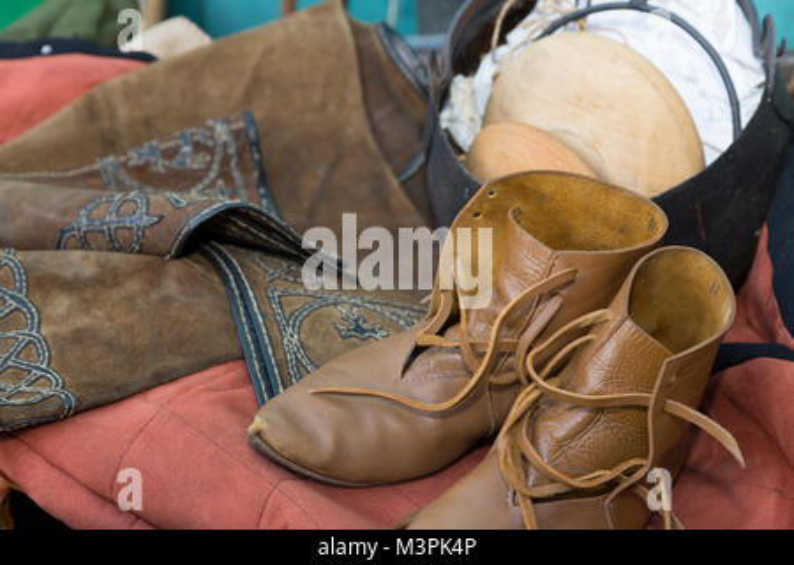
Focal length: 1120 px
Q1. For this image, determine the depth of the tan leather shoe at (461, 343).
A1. 27.0 inches

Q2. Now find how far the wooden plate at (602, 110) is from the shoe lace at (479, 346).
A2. 9.2 inches

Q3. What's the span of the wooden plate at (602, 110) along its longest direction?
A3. 6.3 inches

